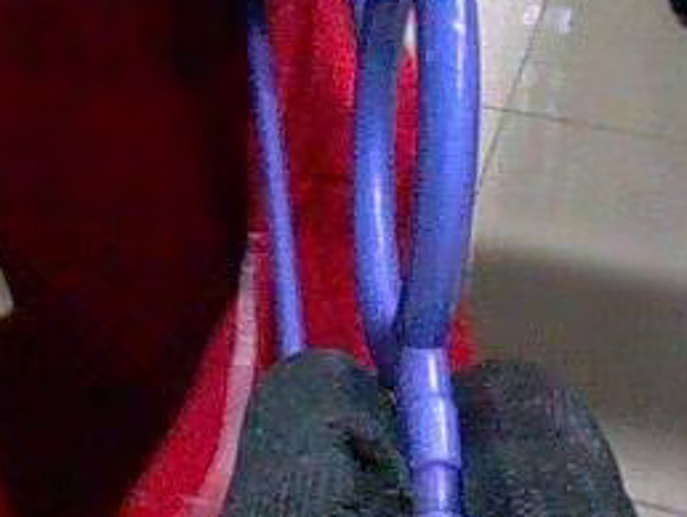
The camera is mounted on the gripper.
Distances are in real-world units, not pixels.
Measure how far pixel (414, 395) and pixel (603, 481) are from each other. Answer in a sentence.
In the real scene, pixel (414, 395) and pixel (603, 481) are separated by 0.6 in, point to point.
How far back from the lens is pixel (536, 449)? Tell me briefly.
The distance from the camera to pixel (536, 449) is 2.9 in.
Along the viewing direction, how far away is pixel (286, 403)? Tell me briefly.
Judging by eye, pixel (286, 403) is 3.0 in from the camera.
How far is pixel (414, 395) from where the picture was taken? Answer in a sentence.
From where the picture was taken, pixel (414, 395) is about 3.2 in away.
For this image, determine the depth of pixel (424, 382). Answer in a sentence.
The distance between the camera and pixel (424, 382) comes out to 3.3 in.
Let me check the distance from pixel (368, 435) to pixel (536, 449). Answer in a sentence.
Measured point to point, pixel (368, 435) and pixel (536, 449) are 0.5 in apart.
Give the depth of pixel (368, 435) relative to the camera. Answer in a sentence.
In this image, the depth of pixel (368, 435) is roughly 2.9 in.
